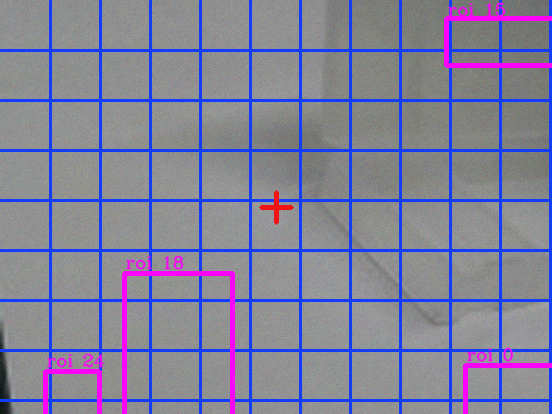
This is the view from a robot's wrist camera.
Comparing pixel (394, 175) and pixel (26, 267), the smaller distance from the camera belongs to pixel (26, 267).
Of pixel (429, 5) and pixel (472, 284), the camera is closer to pixel (472, 284).
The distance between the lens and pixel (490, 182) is 334 mm.
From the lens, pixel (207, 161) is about 290 mm away.
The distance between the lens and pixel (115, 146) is 283 mm.
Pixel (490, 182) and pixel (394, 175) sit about 53 mm from each other.
